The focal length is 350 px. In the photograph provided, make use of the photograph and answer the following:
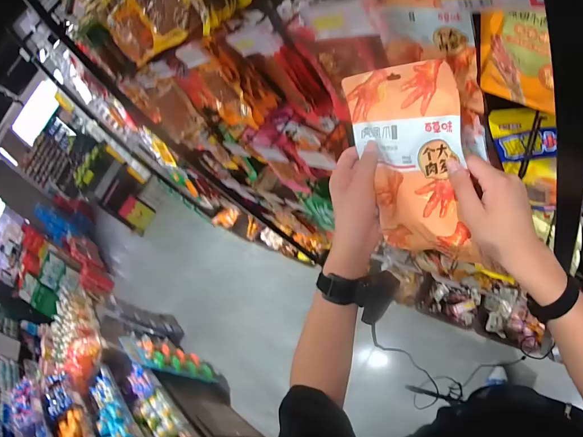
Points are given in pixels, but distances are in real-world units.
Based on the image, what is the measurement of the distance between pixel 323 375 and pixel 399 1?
1.698 feet

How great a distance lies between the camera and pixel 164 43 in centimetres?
75.8

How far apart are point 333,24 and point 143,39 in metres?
0.693

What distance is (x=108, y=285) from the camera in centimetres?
397.2

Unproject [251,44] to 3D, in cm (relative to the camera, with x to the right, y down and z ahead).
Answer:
(-6.8, -23.5, 43.8)

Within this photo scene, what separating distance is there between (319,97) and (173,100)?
1.914 feet

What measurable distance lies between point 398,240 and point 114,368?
1830mm

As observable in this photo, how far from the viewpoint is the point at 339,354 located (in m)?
0.423

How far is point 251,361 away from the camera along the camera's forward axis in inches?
78.82

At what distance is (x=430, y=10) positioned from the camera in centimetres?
37.0

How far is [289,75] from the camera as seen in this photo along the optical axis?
2.100 feet

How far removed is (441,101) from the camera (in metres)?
0.314

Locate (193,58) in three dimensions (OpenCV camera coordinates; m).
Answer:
(-0.194, -0.277, 0.566)

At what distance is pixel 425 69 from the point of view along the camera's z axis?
0.313m

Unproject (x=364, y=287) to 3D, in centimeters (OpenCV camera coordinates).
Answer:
(8.6, 8.4, 40.9)

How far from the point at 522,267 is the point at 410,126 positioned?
0.194 m

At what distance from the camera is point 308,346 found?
42.2cm
